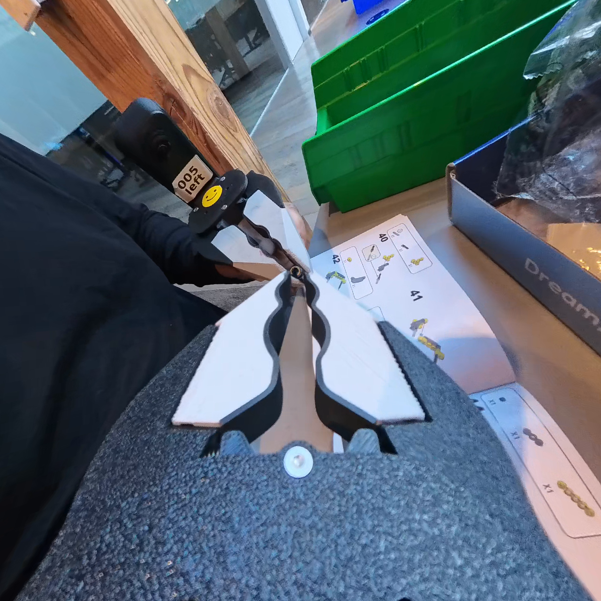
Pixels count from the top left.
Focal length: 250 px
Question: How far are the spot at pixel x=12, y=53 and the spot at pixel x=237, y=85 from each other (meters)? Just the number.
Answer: 3.053

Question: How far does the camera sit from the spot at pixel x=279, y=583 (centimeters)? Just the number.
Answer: 3.8

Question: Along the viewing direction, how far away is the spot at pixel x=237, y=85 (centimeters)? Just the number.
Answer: 432.8

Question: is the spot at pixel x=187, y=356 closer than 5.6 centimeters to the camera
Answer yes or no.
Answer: no

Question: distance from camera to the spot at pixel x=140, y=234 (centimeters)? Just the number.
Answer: 38.0

